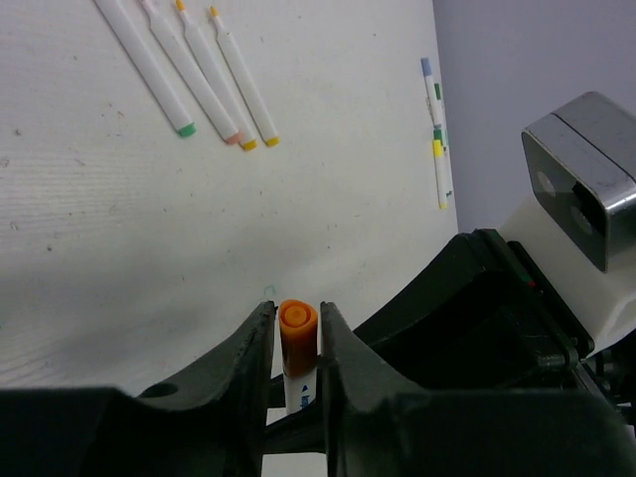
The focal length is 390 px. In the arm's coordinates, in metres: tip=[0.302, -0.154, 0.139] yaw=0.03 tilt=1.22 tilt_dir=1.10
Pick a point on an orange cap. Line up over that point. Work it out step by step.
Orange cap: pixel (296, 317)
Where the gripper would land: (128, 300)
Error right in the picture ≈ -0.024 m (as if seen from straight overhead; perspective puts the point's pixel right of the landing spot)
Error up in the picture ≈ -0.002 m
Picture right, in the arm's axes = (cos(yaw), sin(yaw)) = (cos(0.03), sin(0.03)) = (1.000, 0.030)
Picture up, in the arm's axes = (-sin(yaw), cos(yaw)) = (-0.030, 1.000)
Move = error right * picture right + error up * picture up = -0.024 * (1.000, 0.030) + (-0.002) * (-0.030, 1.000) = (-0.024, -0.003) m
New position = tip + move = (0.302, -0.154) + (-0.024, -0.003) = (0.278, -0.157) m
Length of the move = sqrt((-0.024)^2 + (-0.003)^2) = 0.024 m
Lined up to begin with (within 0.02 m)? 0.024 >= 0.02, so no
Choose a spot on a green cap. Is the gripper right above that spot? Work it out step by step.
Green cap: pixel (186, 131)
Where the gripper would land: (128, 300)
Error right in the picture ≈ 0.027 m
Error up in the picture ≈ 0.112 m
Picture right, in the arm's axes = (cos(yaw), sin(yaw)) = (cos(0.03), sin(0.03)) = (1.000, 0.030)
Picture up, in the arm's axes = (-sin(yaw), cos(yaw)) = (-0.030, 1.000)
Move = error right * picture right + error up * picture up = 0.027 * (1.000, 0.030) + 0.112 * (-0.030, 1.000) = (0.024, 0.113) m
New position = tip + move = (0.302, -0.154) + (0.024, 0.113) = (0.326, -0.041) m
Length of the move = sqrt(0.024^2 + 0.113^2) = 0.116 m
Lined up (within 0.02 m)? 0.116 >= 0.02, so no
